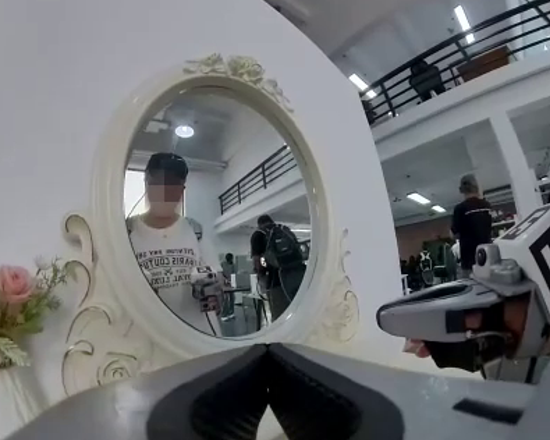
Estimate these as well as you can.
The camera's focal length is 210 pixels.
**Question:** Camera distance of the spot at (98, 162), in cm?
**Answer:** roughly 25.7 centimeters

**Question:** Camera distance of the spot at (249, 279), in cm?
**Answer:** roughly 43.4 centimeters

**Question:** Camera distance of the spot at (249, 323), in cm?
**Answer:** roughly 39.7 centimeters

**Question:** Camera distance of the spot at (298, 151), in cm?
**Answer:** roughly 59.3 centimeters

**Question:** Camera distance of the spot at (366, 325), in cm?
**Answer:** roughly 58.4 centimeters

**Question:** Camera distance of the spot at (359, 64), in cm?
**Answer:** roughly 383.0 centimeters

